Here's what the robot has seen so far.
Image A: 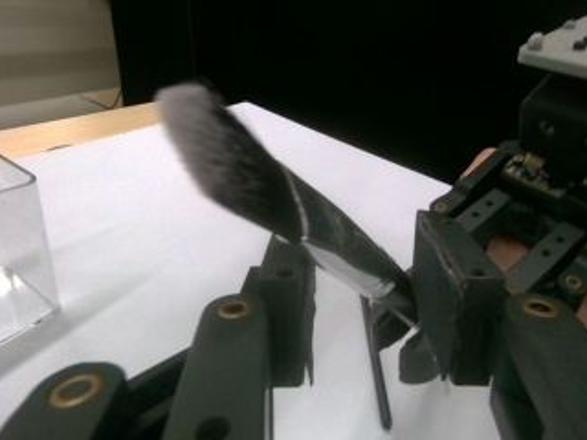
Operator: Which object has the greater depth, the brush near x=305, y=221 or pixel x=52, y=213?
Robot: pixel x=52, y=213
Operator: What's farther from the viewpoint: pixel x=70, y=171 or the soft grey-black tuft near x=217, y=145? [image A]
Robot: pixel x=70, y=171
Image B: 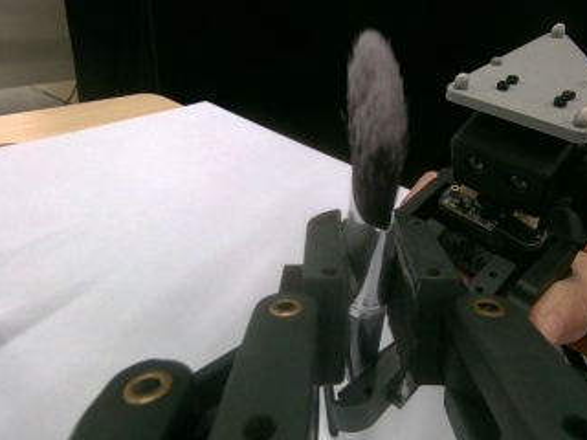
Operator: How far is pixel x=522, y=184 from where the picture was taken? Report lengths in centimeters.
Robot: 14.3
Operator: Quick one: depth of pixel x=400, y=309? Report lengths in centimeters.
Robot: 8.4
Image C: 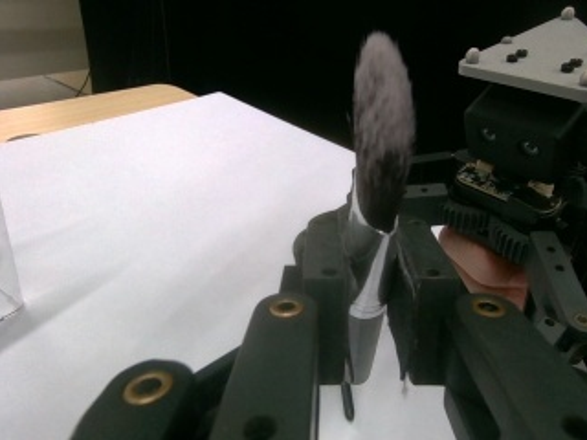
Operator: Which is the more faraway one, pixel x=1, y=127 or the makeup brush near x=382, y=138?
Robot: pixel x=1, y=127
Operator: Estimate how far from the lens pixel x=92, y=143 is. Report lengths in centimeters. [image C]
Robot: 39.7
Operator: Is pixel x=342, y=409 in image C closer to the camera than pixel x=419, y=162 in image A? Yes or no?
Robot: Yes
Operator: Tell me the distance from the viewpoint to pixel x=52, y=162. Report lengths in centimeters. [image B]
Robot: 37.0
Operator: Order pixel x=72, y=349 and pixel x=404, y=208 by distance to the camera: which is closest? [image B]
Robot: pixel x=404, y=208
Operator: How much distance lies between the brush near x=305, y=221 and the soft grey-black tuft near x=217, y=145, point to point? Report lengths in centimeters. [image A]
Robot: 2.0
